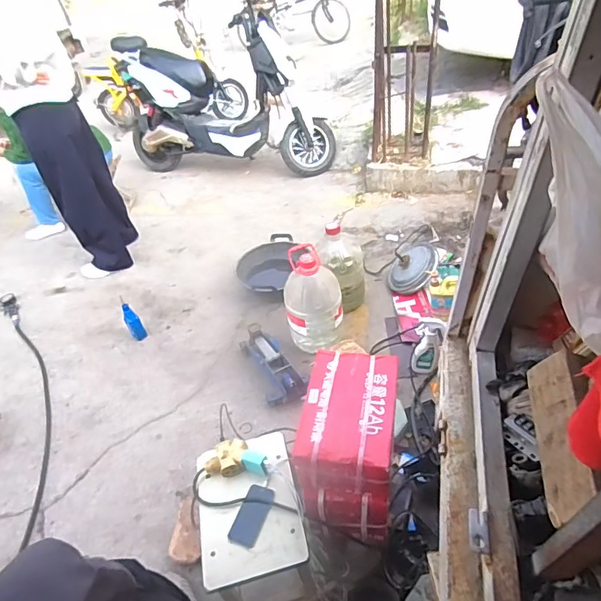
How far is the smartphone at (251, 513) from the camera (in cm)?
108.1
